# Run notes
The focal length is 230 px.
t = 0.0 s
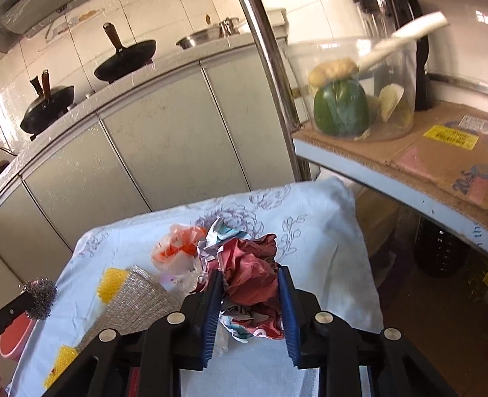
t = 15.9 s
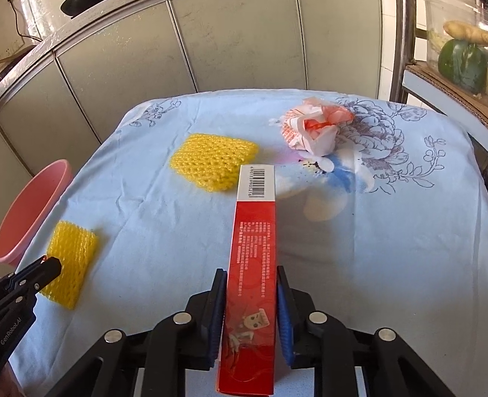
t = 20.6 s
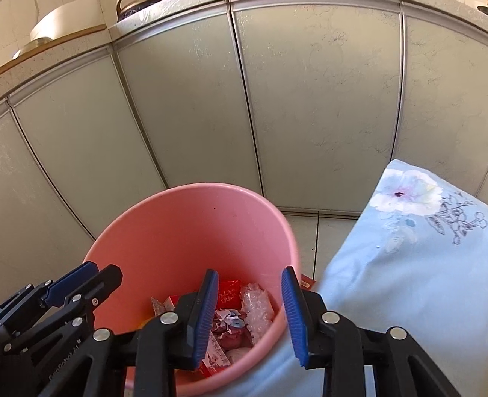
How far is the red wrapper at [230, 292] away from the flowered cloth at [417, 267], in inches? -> The direct distance between the red wrapper at [230, 292] and the flowered cloth at [417, 267] works out to 10 inches.
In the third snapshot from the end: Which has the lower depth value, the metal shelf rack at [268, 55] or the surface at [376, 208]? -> Of the two, the metal shelf rack at [268, 55] and the surface at [376, 208], the one nearest the camera is the metal shelf rack at [268, 55].
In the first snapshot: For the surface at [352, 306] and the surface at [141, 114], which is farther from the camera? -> Seen from the camera, of the surface at [352, 306] and the surface at [141, 114] the further one is the surface at [141, 114].
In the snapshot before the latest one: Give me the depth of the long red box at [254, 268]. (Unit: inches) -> The distance from the camera to the long red box at [254, 268] is 4 inches.
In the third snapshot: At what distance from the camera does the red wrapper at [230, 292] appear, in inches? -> From where the picture was taken, the red wrapper at [230, 292] is about 13 inches away.
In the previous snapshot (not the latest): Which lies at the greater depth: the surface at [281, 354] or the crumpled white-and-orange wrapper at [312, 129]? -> Between the surface at [281, 354] and the crumpled white-and-orange wrapper at [312, 129], the one lying at greater depth is the crumpled white-and-orange wrapper at [312, 129].
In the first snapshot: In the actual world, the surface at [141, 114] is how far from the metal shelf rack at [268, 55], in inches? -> The vector from the surface at [141, 114] to the metal shelf rack at [268, 55] has a length of 21 inches.
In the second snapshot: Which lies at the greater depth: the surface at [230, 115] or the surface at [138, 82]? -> Of the surface at [230, 115] and the surface at [138, 82], the more remote from the camera is the surface at [138, 82].
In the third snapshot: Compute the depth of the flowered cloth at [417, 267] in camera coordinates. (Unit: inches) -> The distance between the lens and the flowered cloth at [417, 267] is 6 inches.
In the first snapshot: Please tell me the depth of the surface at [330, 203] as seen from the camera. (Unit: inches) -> Seen from the camera, the surface at [330, 203] lies at a depth of 10 inches.
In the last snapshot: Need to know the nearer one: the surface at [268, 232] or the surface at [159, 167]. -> Looking at the surface at [268, 232] and the surface at [159, 167], what sits nearer the lens is the surface at [268, 232].
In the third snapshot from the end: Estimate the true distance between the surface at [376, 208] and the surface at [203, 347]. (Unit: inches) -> The vector from the surface at [376, 208] to the surface at [203, 347] has a length of 18 inches.
